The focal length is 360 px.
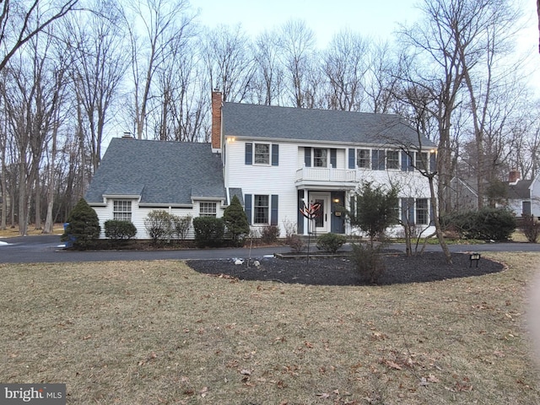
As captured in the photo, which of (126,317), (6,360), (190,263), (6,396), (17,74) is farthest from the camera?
(17,74)

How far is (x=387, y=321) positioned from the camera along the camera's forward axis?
16.7 feet

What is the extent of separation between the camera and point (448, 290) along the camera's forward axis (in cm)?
708

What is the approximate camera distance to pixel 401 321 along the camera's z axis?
5.11 m

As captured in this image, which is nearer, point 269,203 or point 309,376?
point 309,376

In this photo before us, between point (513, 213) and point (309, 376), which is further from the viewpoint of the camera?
point (513, 213)

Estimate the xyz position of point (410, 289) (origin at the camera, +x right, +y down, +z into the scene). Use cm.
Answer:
(281, 175, 719)

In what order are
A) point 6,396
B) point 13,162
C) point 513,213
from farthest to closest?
point 13,162 > point 513,213 > point 6,396

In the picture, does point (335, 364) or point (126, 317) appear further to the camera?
point (126, 317)

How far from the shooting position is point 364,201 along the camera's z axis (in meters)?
10.5

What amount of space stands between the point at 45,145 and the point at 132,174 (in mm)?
16678

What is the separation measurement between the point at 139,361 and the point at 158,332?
884mm

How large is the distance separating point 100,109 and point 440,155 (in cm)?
2583

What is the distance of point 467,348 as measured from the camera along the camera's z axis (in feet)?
13.7

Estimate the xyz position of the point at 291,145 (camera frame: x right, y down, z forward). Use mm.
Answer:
(1194, -3160, 19922)

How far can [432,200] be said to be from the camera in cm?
1047

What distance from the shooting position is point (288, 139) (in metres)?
19.7

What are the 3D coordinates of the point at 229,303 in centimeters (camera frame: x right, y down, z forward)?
(-69, 171, 608)

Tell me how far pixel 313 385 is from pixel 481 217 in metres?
18.4

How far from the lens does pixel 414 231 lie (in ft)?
40.8

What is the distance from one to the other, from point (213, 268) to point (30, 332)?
493 centimetres

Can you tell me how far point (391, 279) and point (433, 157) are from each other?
50.6 feet

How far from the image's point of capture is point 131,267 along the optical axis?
9.87 metres
